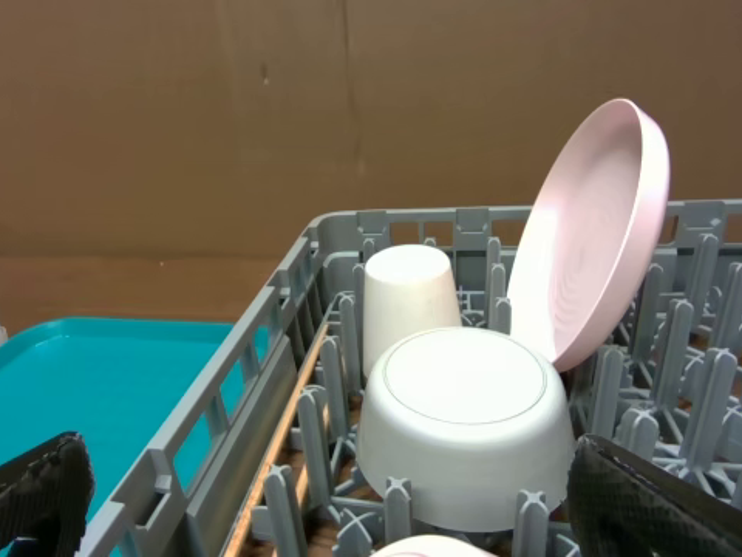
How far forward must the end effector still travel before its fingertips come level with the teal tray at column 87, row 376? A rough figure will do. Tell me briefly.
Answer: Looks like 311 millimetres.
With respect to the gripper, is the teal tray located on the left or on the right? Tell me briefly.
Answer: My answer: left.
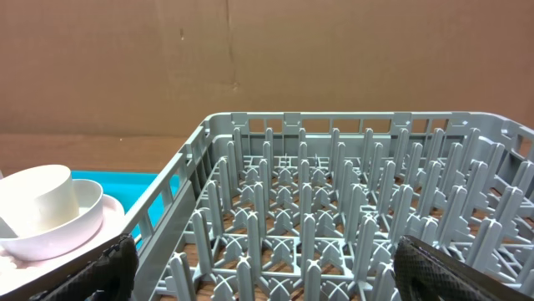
How far forward must the end effector still travel before its fingertips come level with the white cup? A rough figure will do. Tell me briefly.
Answer: Looks like 165 millimetres.
With respect to the gripper, is the white cup located on the left or on the right? Tell me briefly.
Answer: My answer: left.
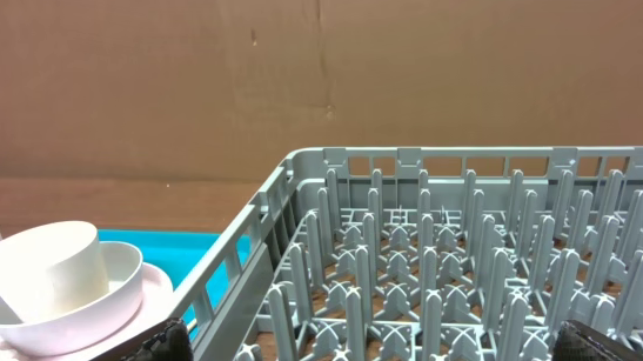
How far forward must the end effector still travel before its fingertips come level with the white cup? A rough figure will do. Tell me briefly.
Answer: Looks like 166 millimetres.
With respect to the gripper, is the white cup located on the left or on the right? Tell me briefly.
Answer: My answer: left.
